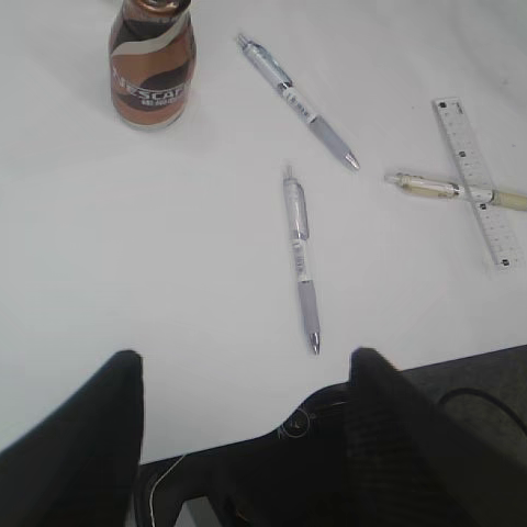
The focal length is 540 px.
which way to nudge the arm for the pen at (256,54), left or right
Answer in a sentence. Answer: The answer is right.
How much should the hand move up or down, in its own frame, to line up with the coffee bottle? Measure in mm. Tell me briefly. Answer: About 71 mm up.
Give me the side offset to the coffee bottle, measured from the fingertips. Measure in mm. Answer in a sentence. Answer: It comes to 54 mm left.
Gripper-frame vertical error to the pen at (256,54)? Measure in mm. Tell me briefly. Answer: Approximately 60 mm up.
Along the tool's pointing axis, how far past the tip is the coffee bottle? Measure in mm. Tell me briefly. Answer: 236 mm more.
